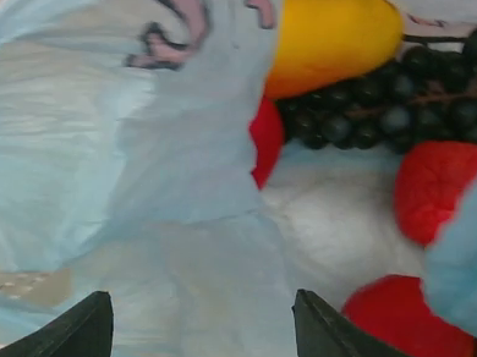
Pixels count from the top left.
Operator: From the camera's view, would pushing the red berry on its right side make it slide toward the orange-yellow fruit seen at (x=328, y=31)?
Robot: Yes.
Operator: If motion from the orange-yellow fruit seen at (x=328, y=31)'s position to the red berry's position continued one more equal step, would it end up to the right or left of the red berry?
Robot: Right.
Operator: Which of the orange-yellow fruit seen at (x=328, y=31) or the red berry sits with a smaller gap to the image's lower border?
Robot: The red berry.
